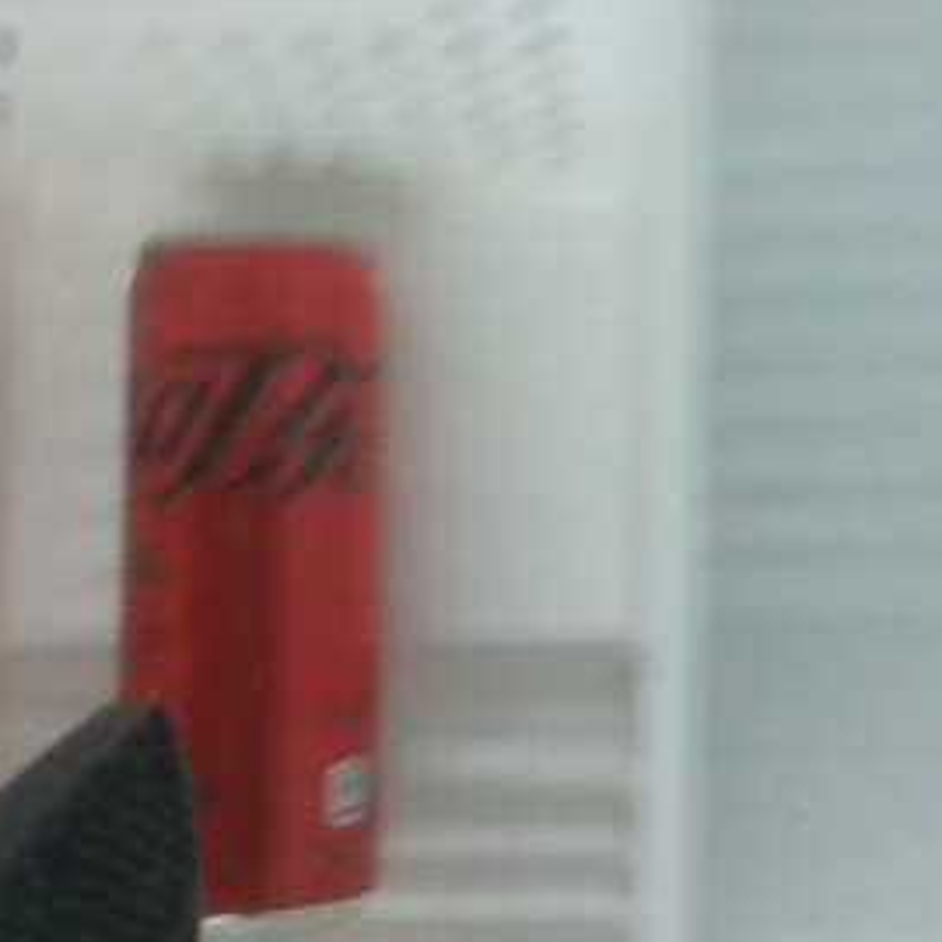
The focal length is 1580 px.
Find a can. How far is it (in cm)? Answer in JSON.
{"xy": [253, 590], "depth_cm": 30.0}
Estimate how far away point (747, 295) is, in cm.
39.8
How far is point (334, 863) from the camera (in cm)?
29.8
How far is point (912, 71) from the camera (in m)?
0.41
